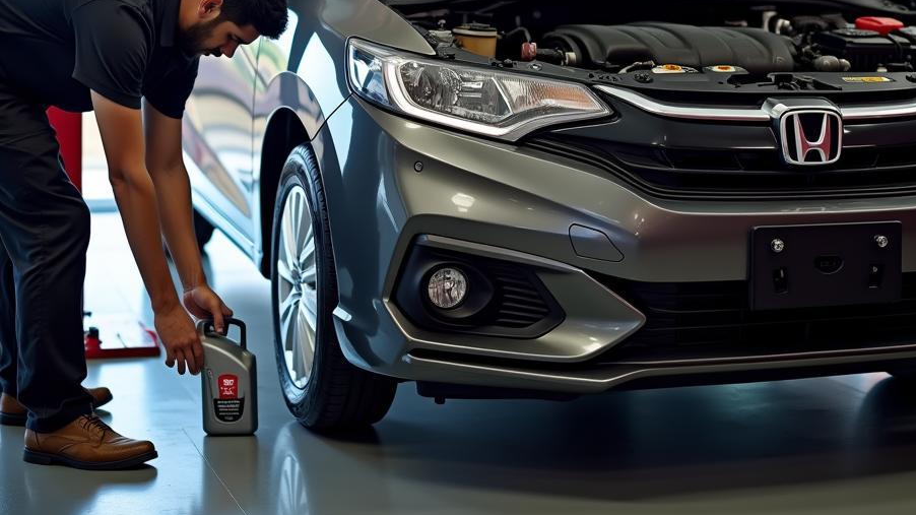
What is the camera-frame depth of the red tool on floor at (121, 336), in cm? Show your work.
Edge pixels: (85, 338), (157, 338)
Actual size parallel to the image plane: about 21.6 cm
Apparent size = 157 - 85 = 72 px
Focal length: about 1470 px
Depth = focal length * actual size / apparent size = 1470 * 21.6 / 72 = 441.0 cm
